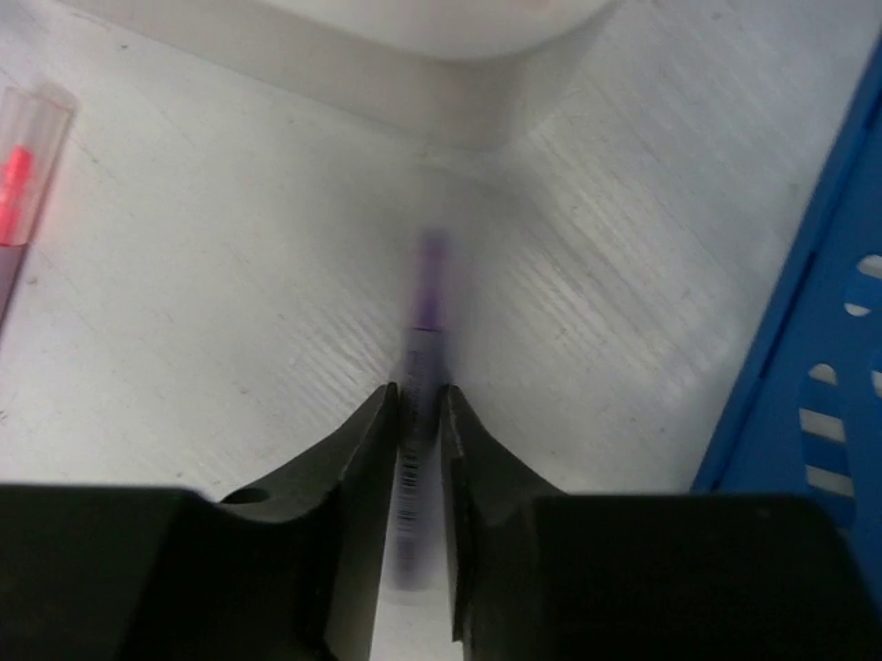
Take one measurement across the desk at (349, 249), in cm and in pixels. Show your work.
True size ≈ 20.1 cm
Endpoints: (31, 249), (787, 249)
Size in pixels = 787 - 31 = 756 px
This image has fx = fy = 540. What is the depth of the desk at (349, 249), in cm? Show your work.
Distance from the camera = focal length · true size / size in pixels = 540 · 20.1 / 756 = 14.4 cm
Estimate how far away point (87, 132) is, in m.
0.141
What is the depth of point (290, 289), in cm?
14.6
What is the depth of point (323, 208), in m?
0.141
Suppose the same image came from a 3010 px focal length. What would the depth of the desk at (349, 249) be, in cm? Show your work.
Distance from the camera = focal length · true size / size in pixels = 3010 · 20.1 / 756 = 80.0 cm
